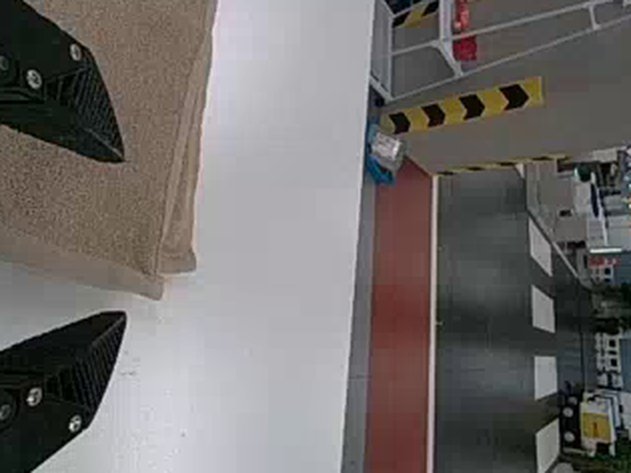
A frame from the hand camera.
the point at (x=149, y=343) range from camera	27.9 centimetres
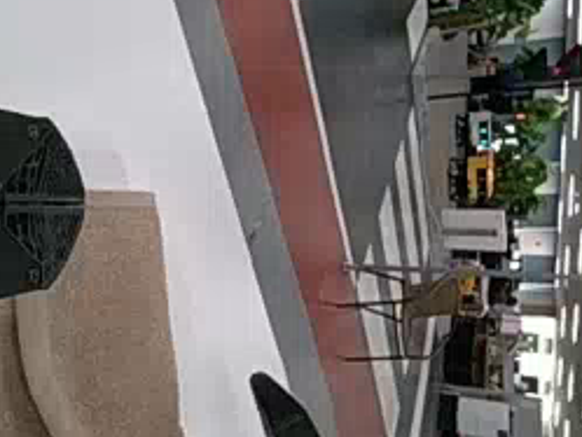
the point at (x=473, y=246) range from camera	779.2 centimetres
